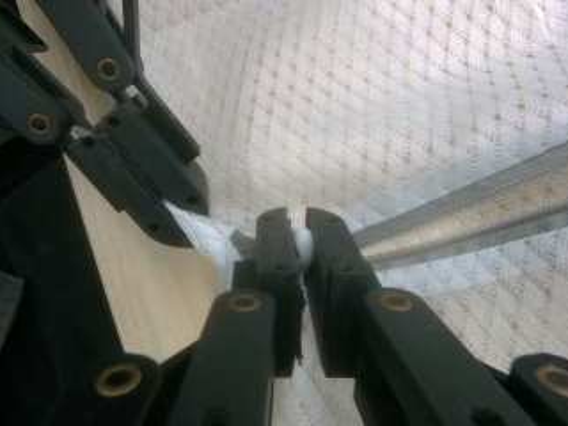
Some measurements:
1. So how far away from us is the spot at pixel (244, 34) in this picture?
148 mm
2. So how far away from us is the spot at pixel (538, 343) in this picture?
113 mm
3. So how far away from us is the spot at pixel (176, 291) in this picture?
129 mm
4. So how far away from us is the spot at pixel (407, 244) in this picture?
123 mm
